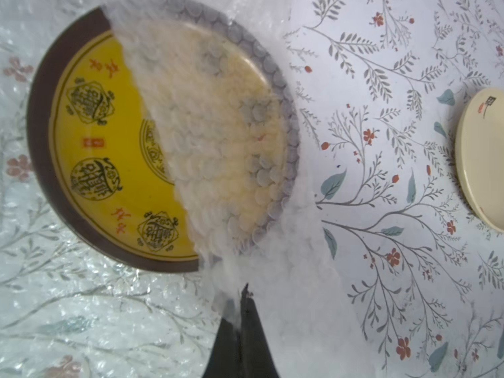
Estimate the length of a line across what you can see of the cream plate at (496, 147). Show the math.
Actual span ≈ 15.5 cm
Edges: (492, 88), (502, 232)
Span in the image = √((502 − 492)² + (232 − 88)²) = 144 px
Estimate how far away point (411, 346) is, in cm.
20.8
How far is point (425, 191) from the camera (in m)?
0.230
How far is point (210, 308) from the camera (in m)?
0.148
